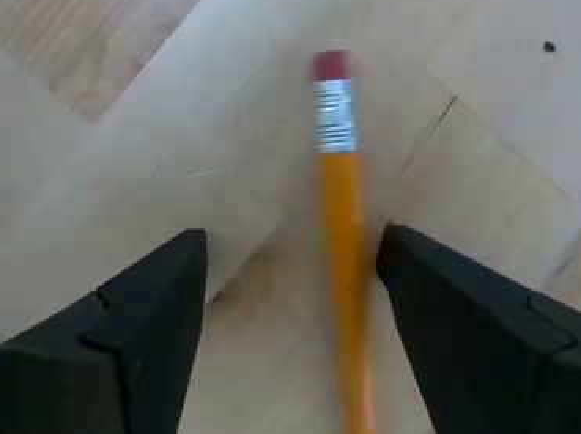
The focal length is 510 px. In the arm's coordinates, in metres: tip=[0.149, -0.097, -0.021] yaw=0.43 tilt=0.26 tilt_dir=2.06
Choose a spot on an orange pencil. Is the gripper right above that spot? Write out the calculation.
Orange pencil: at (339, 246)
Spot straight below the gripper: (301, 252)
Error right in the picture ~ 0.007 m
Error up in the picture ~ 0.002 m
Picture right, in the arm's axes = (cos(yaw), sin(yaw)) = (cos(0.43), sin(0.43)) = (0.909, 0.417)
Picture up, in the arm's axes = (-sin(yaw), cos(yaw)) = (-0.417, 0.909)
Move = error right * picture right + error up * picture up = 0.007 * (0.909, 0.417) + 0.002 * (-0.417, 0.909) = (0.006, 0.005) m
Goal = tip + move = (0.149, -0.097) + (0.006, 0.005) = (0.155, -0.092) m
Length of the move = sqrt(0.006**2 + 0.005**2) = 0.008 m
Lined up (within 0.02 m)? 0.008 < 0.02, so yes
